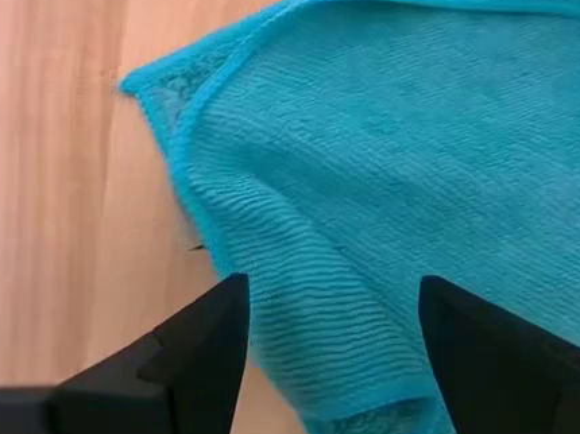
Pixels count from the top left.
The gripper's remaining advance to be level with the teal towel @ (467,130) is 4 cm.
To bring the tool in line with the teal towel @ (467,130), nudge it right.
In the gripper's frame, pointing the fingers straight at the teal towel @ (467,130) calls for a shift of 4 cm to the right and 4 cm up.
